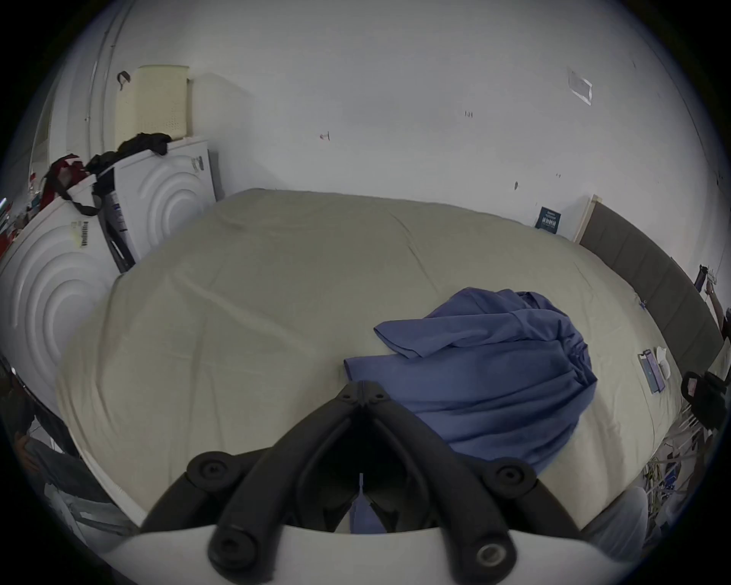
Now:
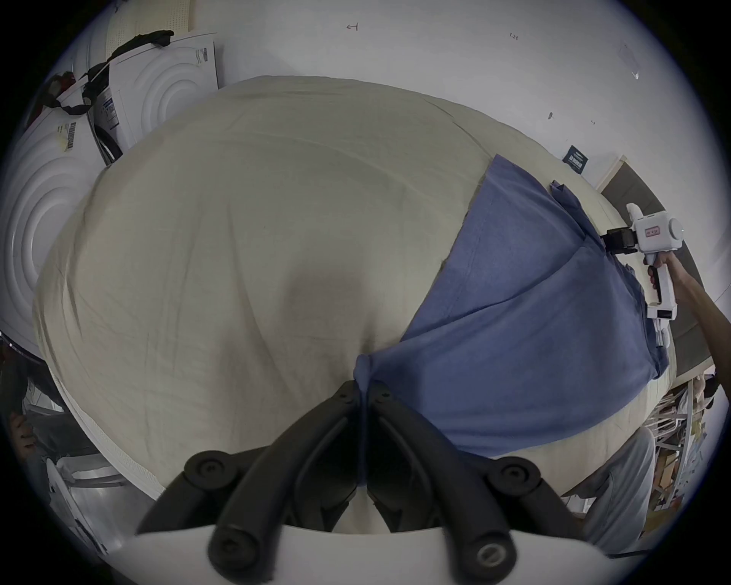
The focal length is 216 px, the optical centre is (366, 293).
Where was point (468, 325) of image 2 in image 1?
hidden
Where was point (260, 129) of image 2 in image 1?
[235, 291]
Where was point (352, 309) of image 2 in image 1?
hidden
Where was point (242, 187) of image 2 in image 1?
[221, 364]
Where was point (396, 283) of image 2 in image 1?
hidden
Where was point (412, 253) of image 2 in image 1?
hidden
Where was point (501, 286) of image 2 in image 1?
hidden
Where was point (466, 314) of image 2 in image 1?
hidden
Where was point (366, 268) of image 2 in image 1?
hidden
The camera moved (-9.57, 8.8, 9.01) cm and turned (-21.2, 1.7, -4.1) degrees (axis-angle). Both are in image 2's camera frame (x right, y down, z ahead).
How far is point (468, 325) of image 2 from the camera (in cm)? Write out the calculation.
In image 1: hidden, so can't triangulate
Depth ≈ 14.6 cm
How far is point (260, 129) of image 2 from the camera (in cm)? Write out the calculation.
In image 1: (235, 291)
Lens distortion: too large to triangulate
Depth ≈ 22.8 cm
